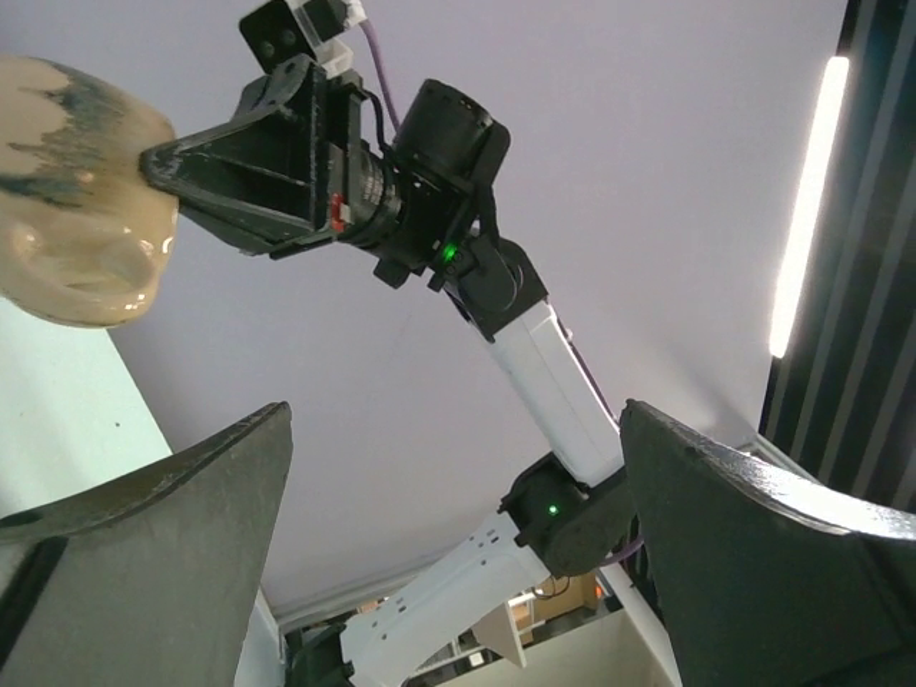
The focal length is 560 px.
Q: gripper to the tan mug located at (x=88, y=232): go left or go right?
A: Left
Q: In the approach direction, what's the distance between the fingertips and the tan mug located at (x=88, y=232)?
A: 9cm
